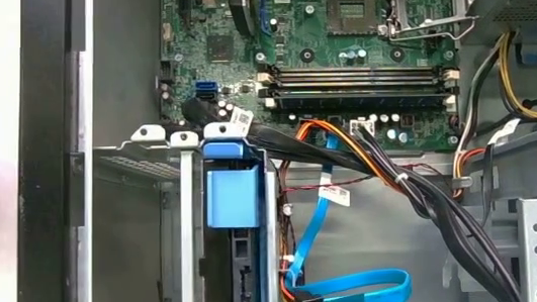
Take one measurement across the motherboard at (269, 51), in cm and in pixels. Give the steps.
True span ≈ 24.3 cm
Endpoints: (161, 51), (455, 51)
Apparent span = 455 - 161 = 294 px
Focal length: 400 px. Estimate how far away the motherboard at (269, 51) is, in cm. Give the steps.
Distance = focal length * true span / apparent span = 400 * 24.3 / 294 = 33.1 cm
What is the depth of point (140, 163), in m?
0.237
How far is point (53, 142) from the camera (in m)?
0.164
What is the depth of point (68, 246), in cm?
16.5
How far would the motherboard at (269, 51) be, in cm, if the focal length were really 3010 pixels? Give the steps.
Distance = focal length * true span / apparent span = 3010 * 24.3 / 294 = 248.8 cm
